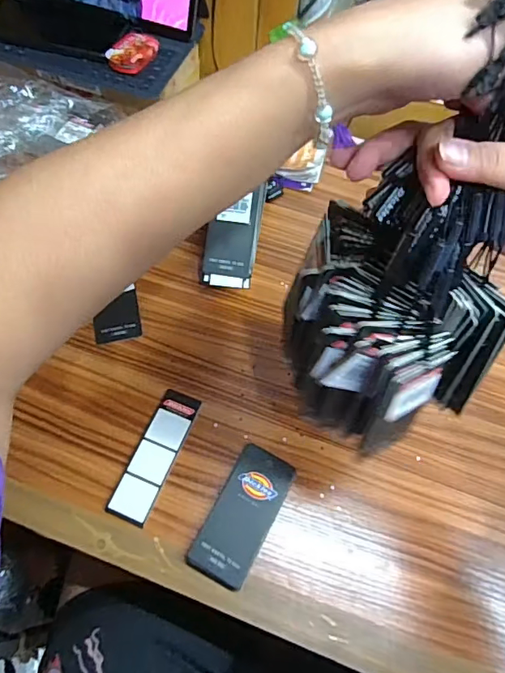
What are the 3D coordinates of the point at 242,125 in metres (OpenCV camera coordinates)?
(-0.004, -0.080, 0.180)

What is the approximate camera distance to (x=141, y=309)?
549mm

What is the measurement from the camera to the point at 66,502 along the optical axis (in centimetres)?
45.0

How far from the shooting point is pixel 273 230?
60.8 centimetres

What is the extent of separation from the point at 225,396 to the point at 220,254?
5.86 inches

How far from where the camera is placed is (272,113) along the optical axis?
181mm

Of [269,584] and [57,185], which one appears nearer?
[57,185]

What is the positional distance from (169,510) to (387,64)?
1.303 feet

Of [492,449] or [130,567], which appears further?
[492,449]

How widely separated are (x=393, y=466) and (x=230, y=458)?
15.5 centimetres

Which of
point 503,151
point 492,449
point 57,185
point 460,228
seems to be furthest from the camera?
point 492,449

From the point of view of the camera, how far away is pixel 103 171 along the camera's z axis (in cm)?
18.0

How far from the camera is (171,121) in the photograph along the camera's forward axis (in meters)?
0.180

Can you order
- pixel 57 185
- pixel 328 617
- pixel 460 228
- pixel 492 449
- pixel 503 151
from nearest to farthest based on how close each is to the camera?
pixel 57 185 → pixel 503 151 → pixel 460 228 → pixel 328 617 → pixel 492 449

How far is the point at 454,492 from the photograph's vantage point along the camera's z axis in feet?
1.556

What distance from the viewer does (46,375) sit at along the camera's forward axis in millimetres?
488

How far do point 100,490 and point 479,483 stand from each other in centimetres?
35.3

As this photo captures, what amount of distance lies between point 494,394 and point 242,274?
0.291 metres

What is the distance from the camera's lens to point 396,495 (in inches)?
18.47

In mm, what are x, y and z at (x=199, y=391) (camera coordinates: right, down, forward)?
(-53, 54, 506)

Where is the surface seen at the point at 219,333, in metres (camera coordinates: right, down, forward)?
(-0.037, -0.005, 0.547)

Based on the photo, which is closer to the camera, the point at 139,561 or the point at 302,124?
the point at 302,124

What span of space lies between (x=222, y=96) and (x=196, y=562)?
37.8cm
